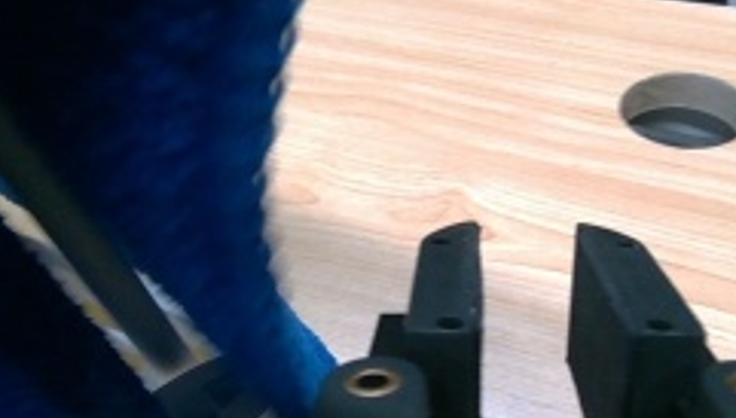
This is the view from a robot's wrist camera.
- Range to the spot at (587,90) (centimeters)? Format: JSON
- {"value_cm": 26.6}
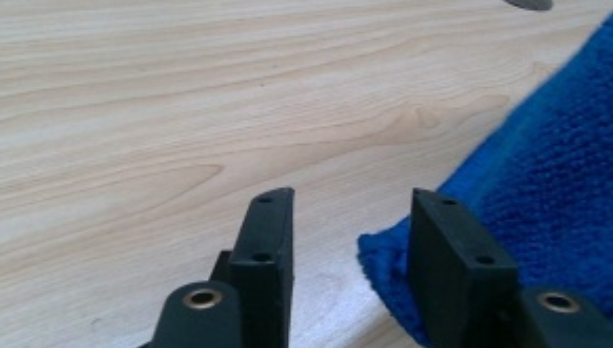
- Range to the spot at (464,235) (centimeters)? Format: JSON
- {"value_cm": 8.2}
